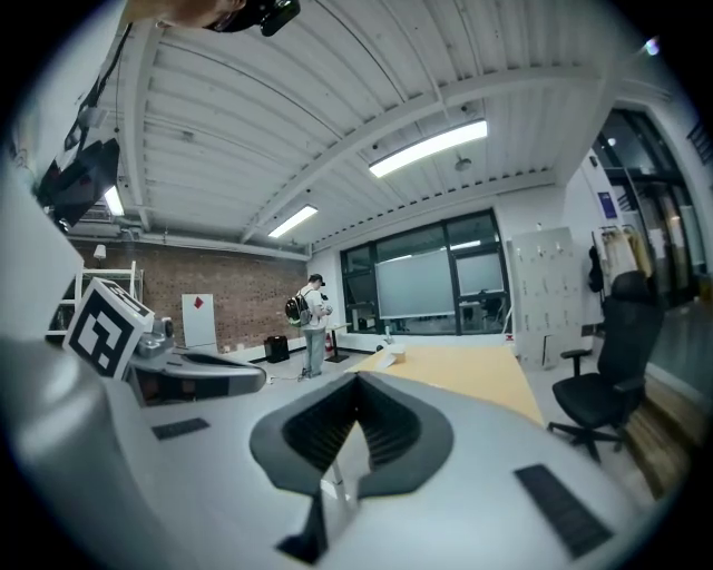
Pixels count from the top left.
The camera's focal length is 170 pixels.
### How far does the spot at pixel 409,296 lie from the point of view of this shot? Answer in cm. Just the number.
330

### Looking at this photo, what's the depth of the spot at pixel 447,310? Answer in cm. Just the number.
286

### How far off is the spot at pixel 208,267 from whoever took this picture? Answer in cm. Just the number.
270

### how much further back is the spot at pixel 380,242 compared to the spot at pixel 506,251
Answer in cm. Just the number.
162

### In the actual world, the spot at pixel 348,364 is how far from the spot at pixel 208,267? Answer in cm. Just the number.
337

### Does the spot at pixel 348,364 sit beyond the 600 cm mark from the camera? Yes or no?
no

